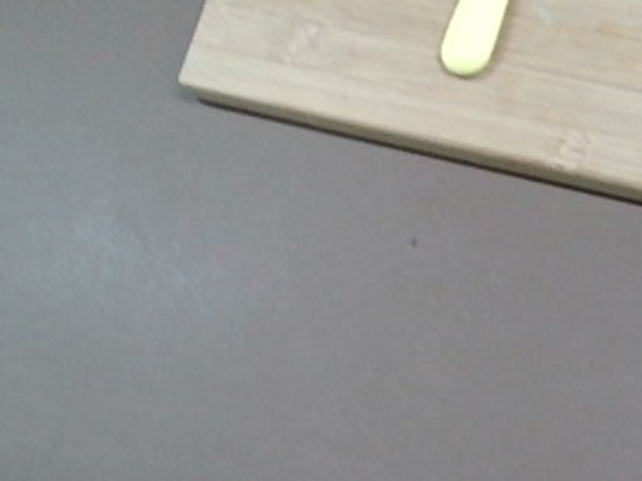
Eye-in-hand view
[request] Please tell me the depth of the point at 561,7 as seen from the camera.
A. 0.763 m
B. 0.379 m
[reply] B
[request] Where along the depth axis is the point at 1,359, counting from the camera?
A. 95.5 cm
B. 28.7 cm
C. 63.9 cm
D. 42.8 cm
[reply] D
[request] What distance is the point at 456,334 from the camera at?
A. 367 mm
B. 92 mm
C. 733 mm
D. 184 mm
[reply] A
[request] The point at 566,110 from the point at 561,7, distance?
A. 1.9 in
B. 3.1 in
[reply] A
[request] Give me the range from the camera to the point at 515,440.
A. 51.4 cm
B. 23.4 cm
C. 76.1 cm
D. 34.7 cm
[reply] D
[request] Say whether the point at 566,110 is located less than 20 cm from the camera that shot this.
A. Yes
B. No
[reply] B
